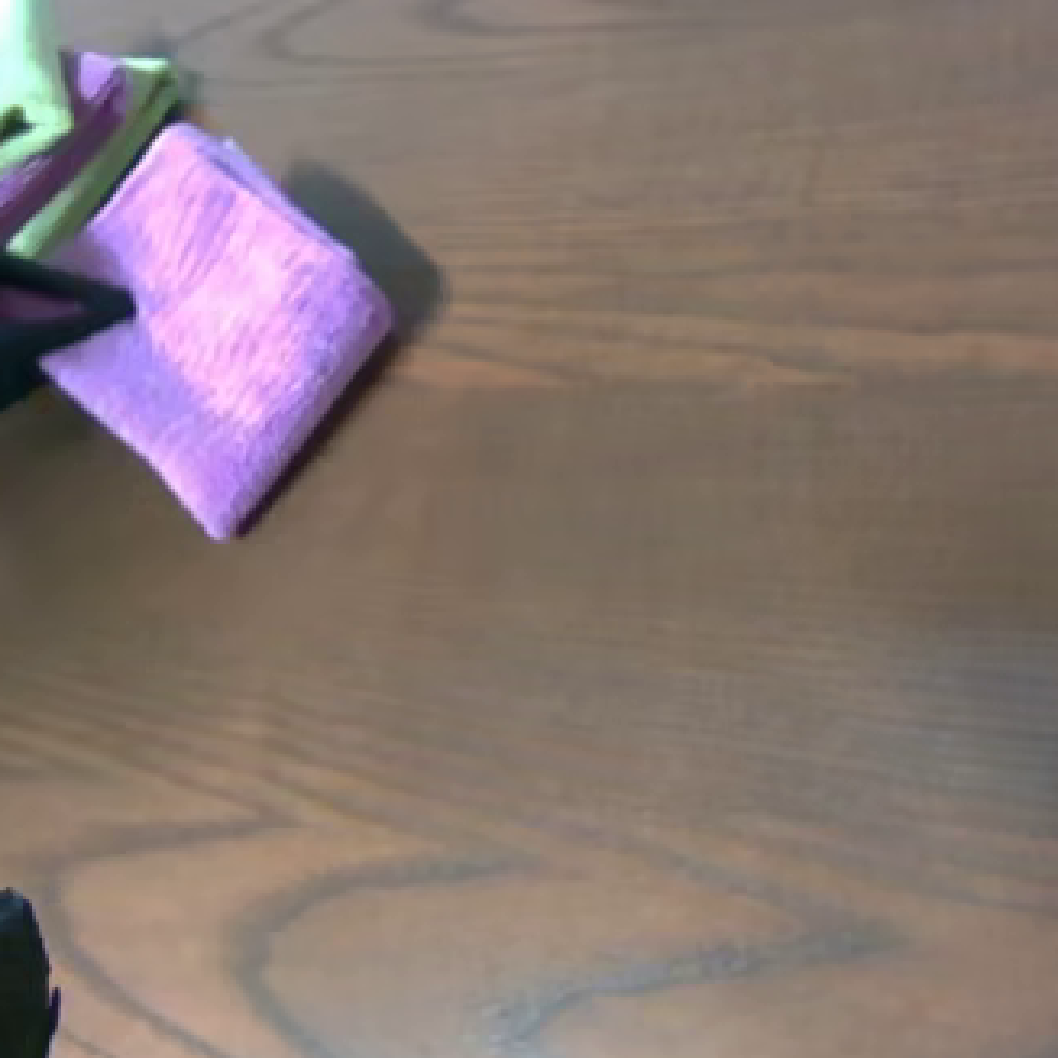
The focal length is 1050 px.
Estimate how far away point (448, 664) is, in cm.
36.1
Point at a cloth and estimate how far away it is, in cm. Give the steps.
Position in the image: (211, 376)
Edge pixels: (108, 429), (305, 219)
Span in pixels = sqrt((305 - 108)^2 + (429 - 219)^2) = 288 px
Real span ≈ 11.7 cm
Distance from the camera = focal length * real span / span in pixels = 1050 * 11.7 / 288 = 42.7 cm
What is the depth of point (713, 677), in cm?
32.5
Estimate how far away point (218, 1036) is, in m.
0.33
